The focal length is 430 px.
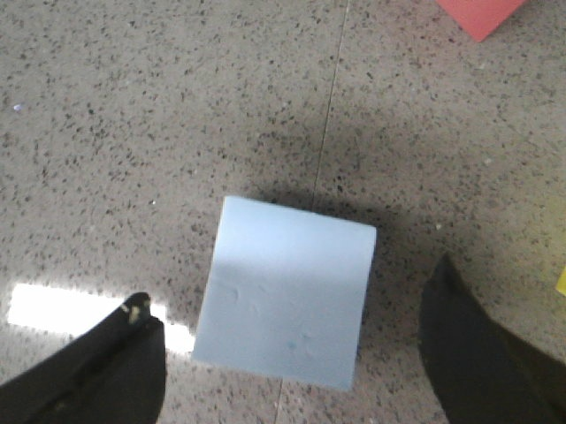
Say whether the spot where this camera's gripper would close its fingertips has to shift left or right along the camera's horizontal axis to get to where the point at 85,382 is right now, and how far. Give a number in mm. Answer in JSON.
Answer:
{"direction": "left", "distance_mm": 37}

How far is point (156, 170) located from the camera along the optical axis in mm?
221

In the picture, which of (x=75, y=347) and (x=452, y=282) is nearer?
(x=75, y=347)

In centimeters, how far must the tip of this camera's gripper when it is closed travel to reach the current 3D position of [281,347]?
4.6

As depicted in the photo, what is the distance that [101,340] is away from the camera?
88 mm

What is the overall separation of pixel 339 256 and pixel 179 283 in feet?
0.297

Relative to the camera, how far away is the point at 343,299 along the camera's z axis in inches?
6.36

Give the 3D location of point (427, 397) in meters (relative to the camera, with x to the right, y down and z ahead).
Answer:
(0.073, 0.097, 0.217)

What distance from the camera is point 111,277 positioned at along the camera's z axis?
0.699ft

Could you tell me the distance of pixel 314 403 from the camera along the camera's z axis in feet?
0.700

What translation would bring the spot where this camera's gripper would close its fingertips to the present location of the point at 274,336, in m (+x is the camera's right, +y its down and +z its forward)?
(-0.005, 0.017, 0.042)

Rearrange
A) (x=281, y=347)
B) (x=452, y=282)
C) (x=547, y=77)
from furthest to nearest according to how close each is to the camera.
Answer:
1. (x=547, y=77)
2. (x=452, y=282)
3. (x=281, y=347)

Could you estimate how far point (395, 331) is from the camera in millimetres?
219

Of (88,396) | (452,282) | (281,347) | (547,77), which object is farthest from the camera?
(547,77)

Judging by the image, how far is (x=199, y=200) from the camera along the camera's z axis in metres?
0.220

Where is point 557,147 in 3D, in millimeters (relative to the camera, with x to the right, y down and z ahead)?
(149, -29, 236)

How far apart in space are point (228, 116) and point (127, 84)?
5.4 cm

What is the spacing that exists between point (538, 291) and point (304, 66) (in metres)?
0.168

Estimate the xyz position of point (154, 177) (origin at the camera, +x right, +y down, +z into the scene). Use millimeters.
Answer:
(-64, -12, 220)

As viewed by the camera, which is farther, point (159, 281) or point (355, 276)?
point (159, 281)

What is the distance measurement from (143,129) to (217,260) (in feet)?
0.318

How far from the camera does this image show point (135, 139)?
22.2 cm

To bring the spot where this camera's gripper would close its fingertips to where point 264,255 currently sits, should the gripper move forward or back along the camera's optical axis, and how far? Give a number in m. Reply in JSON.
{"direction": "forward", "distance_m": 0.045}

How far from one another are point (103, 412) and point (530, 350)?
0.266 feet

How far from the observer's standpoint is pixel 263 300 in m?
0.159

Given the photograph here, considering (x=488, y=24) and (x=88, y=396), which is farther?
(x=488, y=24)

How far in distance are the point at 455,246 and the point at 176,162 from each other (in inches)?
5.88
